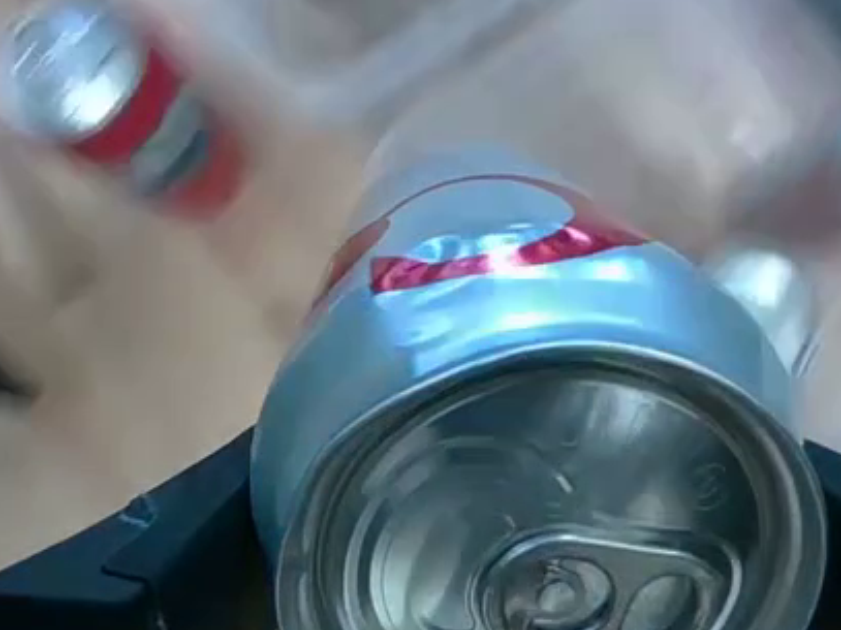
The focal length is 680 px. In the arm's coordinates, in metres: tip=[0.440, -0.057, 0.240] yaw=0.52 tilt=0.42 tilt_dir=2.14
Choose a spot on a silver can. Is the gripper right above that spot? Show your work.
Silver can: pixel (546, 461)
Where the gripper would land: (520, 449)
Error right in the picture ≈ 0.000 m
Error up in the picture ≈ 0.002 m
Picture right, in the arm's axes = (cos(yaw), sin(yaw)) = (cos(0.52), sin(0.52)) = (0.868, 0.497)
Picture up, in the arm's axes = (-sin(yaw), cos(yaw)) = (-0.497, 0.868)
Move = error right × picture right + error up × picture up = 0.000 × (0.868, 0.497) + 0.002 × (-0.497, 0.868) = (-0.001, 0.002) m
Goal = tip + move = (0.440, -0.057) + (-0.001, 0.002) = (0.439, -0.055) m
Distance to move = √((-0.001)² + 0.002²) = 0.002 m
Lined up (within 0.02 m)? 0.002 < 0.02, so yes
